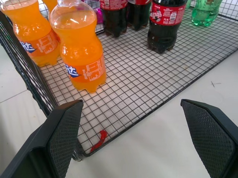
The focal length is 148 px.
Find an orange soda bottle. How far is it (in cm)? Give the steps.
Pixel: (79, 51)
Edge pixels: (60, 51), (98, 39)
Apparent size = √((98 − 60)² + (51 − 39)²) = 40 px
Real size ≈ 5.6 cm
Distance = focal length × real size / apparent size = 148 × 5.6 / 40 = 20.7 cm
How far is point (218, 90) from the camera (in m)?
0.25
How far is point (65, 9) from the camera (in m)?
0.17
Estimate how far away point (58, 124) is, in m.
0.07
